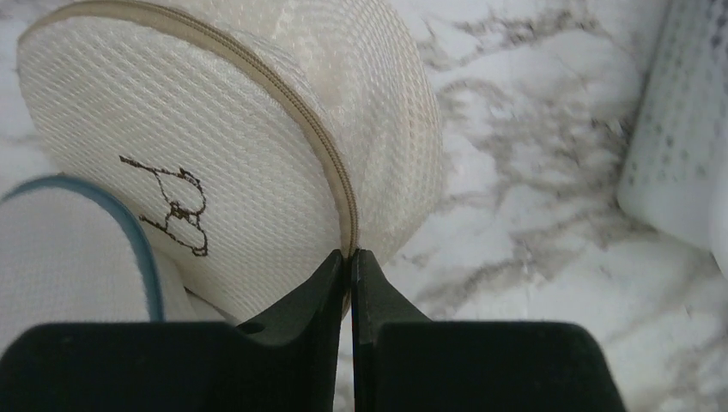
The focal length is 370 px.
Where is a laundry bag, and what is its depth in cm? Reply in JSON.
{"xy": [241, 111], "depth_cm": 13.1}
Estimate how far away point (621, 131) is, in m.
0.258
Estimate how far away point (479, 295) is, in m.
0.252
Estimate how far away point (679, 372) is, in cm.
28.0
